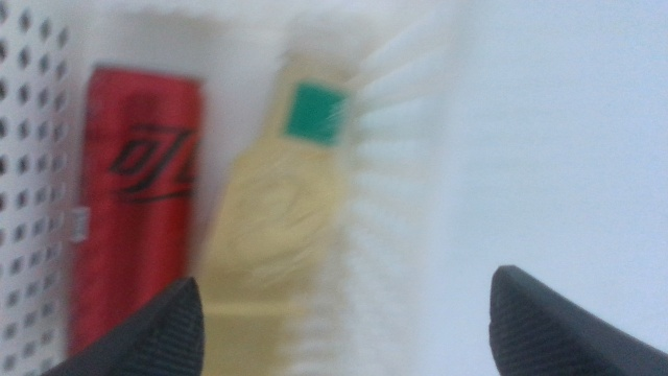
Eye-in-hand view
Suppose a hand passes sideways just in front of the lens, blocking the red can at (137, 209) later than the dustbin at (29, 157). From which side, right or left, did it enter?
Left
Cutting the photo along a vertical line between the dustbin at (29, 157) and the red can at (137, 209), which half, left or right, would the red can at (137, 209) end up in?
Right
